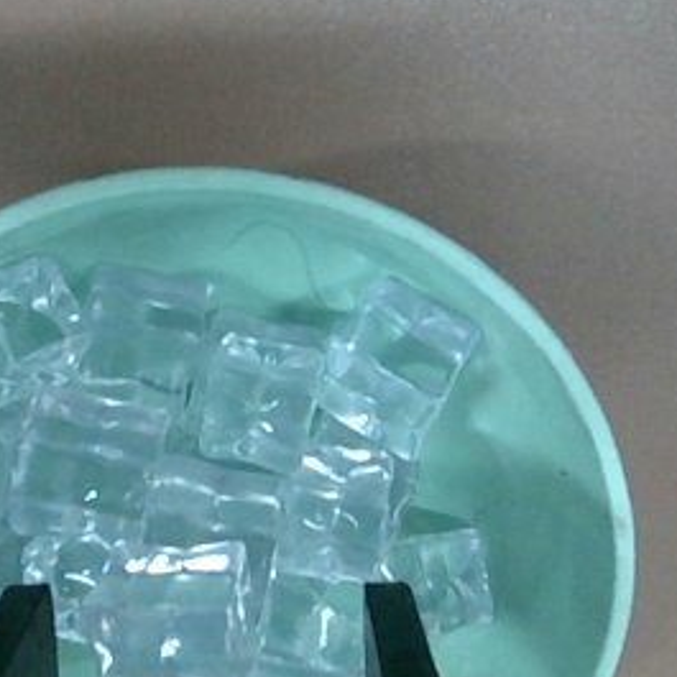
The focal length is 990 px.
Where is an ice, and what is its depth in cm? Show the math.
Pixel: (399, 351)
Edge pixels: (336, 334), (447, 393)
Span in pixels = √((447 − 336)² + (393 − 334)²) = 126 px
True span ≈ 2.3 cm
Depth = focal length × true span / span in pixels = 990 × 2.3 / 126 = 18.1 cm
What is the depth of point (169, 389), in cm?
18.3
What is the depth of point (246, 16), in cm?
18.6
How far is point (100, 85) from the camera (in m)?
0.19
